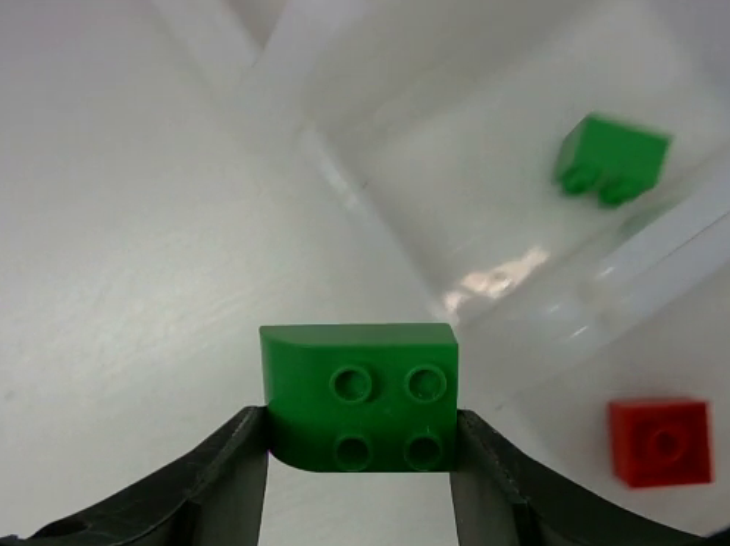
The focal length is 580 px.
> Along the viewing direction, how far away is the green brick located at (x=610, y=156)?
8.3 inches.
> I'm wondering whether the green brick located at (x=610, y=156) is less wide than 0.83 inches. (yes/no)
No.
> Which one's further back, the green lego located at (x=362, y=385) or the tray located at (x=716, y=187)?
The tray.
> How long would a straight line from the tray located at (x=716, y=187) to the green brick located at (x=610, y=156) be?
2.0 inches.
